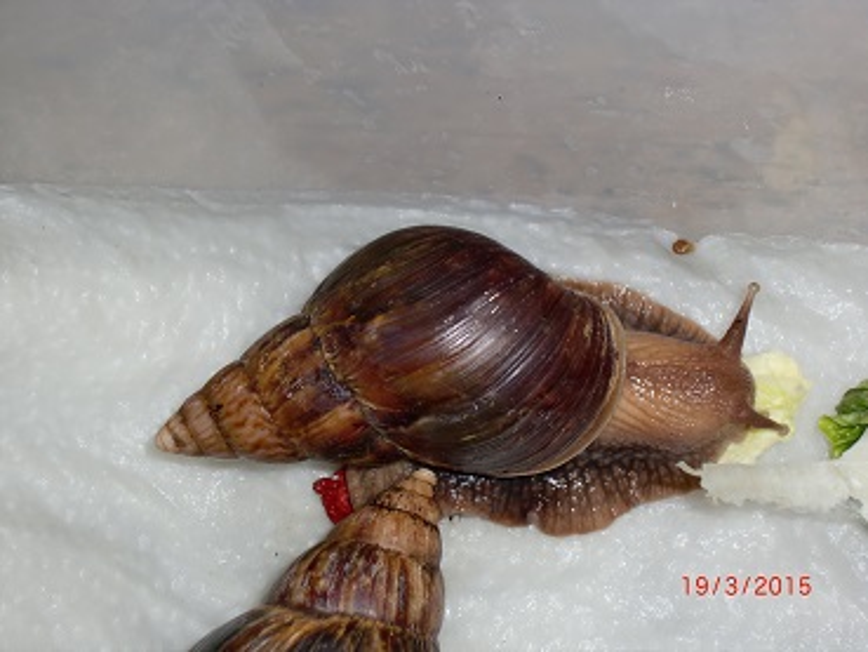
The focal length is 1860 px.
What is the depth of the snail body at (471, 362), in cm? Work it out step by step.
Endpoints: (157, 443), (782, 428)
Actual size ≈ 13.1 cm
Size in pixels = √((782 − 157)² + (443 − 428)²) = 625 px
Distance = focal length × actual size / size in pixels = 1860 × 13.1 / 625 = 39.0 cm
